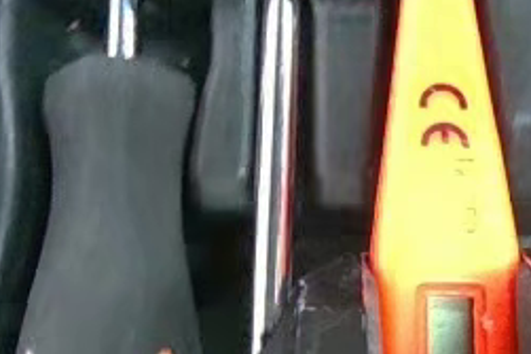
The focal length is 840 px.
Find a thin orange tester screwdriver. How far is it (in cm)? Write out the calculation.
Pixel: (447, 340)
Endpoints: (372, 251), (518, 247)
Apparent size = sqrt((518 - 372)**2 + (251 - 247)**2) = 146 px
Real size ~ 1.6 cm
Depth = focal length * real size / apparent size = 840 * 1.6 / 146 = 9.2 cm
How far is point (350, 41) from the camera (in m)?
0.107
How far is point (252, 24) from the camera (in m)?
0.110
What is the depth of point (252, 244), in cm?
10.4
